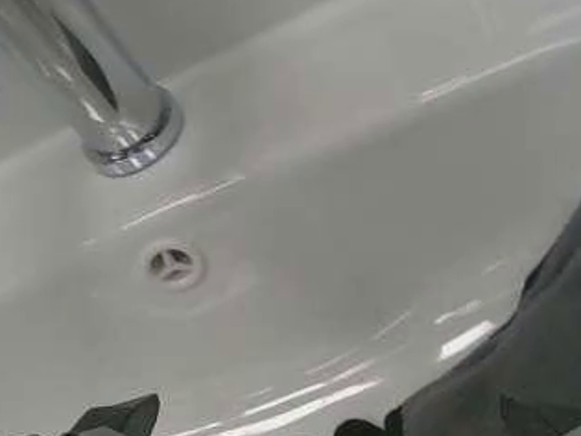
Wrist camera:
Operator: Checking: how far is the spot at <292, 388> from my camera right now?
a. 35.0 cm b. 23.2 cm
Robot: a
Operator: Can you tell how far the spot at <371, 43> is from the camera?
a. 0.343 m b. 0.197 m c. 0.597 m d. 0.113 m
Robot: a
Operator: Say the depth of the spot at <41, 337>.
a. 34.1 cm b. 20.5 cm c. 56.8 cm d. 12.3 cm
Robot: a
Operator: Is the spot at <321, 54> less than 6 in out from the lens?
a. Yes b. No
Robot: b
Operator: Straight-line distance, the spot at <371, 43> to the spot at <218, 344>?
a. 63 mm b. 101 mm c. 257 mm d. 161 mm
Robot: d
